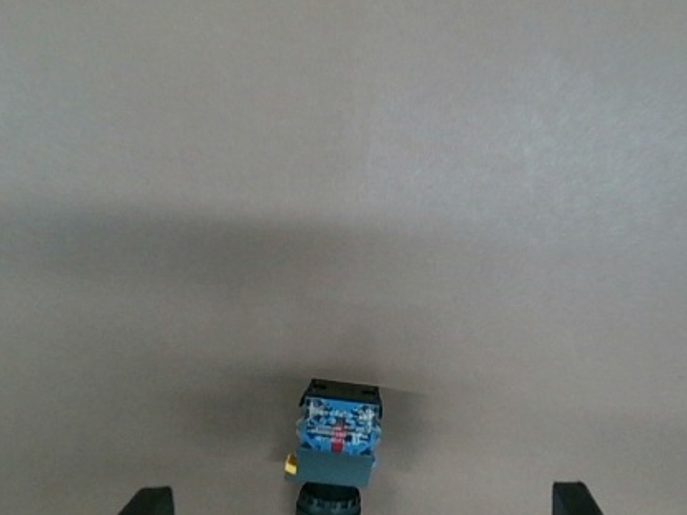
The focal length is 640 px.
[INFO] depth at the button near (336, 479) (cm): 27.4
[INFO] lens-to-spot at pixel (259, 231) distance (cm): 29.8
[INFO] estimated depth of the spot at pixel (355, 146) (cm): 28.9
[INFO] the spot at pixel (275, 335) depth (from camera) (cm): 30.2
